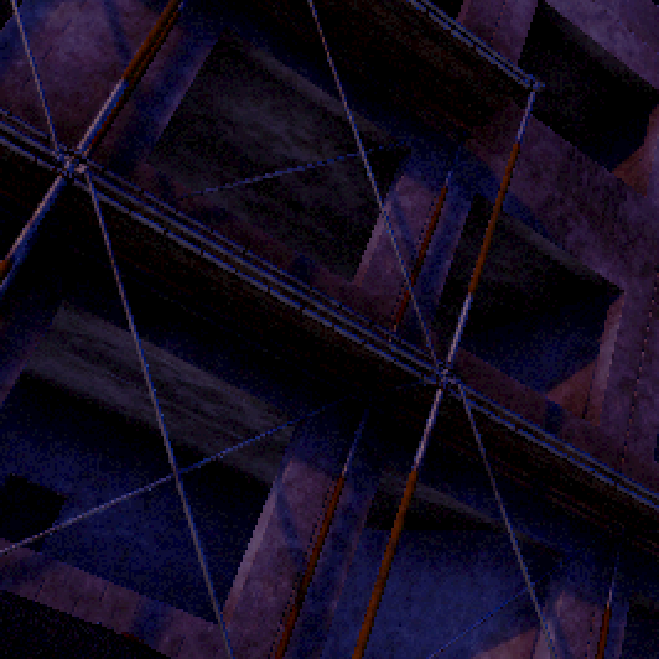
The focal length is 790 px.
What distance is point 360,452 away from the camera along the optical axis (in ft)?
30.4

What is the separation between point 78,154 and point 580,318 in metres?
9.13

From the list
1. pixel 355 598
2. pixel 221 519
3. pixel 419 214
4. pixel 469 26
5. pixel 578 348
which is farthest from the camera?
pixel 221 519

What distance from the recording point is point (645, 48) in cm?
1324

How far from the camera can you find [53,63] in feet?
28.1

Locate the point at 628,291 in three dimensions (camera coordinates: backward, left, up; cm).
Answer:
(-1177, -452, 60)

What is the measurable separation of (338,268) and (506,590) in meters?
6.70

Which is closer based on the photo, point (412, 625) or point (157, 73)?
point (157, 73)

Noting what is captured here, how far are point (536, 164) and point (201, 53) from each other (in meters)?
5.15

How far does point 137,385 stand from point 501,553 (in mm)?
6055

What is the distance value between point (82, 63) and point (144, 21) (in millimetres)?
976

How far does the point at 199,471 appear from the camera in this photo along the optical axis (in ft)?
54.4

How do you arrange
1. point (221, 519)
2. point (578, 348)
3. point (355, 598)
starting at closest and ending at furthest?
point (578, 348), point (355, 598), point (221, 519)

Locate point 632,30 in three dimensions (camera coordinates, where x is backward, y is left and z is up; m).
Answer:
(-13.19, -5.31, 5.22)

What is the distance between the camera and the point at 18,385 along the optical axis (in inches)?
606

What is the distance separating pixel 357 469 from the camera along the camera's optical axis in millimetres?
9209

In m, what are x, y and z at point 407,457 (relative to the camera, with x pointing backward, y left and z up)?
(-9.53, -0.94, -1.48)

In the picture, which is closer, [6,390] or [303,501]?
[6,390]

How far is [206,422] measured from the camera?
12.9 metres

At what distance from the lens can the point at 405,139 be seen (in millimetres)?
10478

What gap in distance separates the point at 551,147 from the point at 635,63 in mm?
2935

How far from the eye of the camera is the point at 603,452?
35.7 ft

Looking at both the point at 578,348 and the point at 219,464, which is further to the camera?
the point at 219,464
